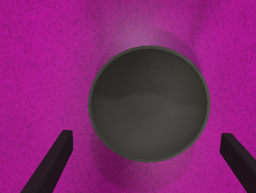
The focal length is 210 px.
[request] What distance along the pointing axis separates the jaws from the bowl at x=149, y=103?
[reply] 10.5cm or so.
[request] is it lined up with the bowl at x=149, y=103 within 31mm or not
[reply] yep
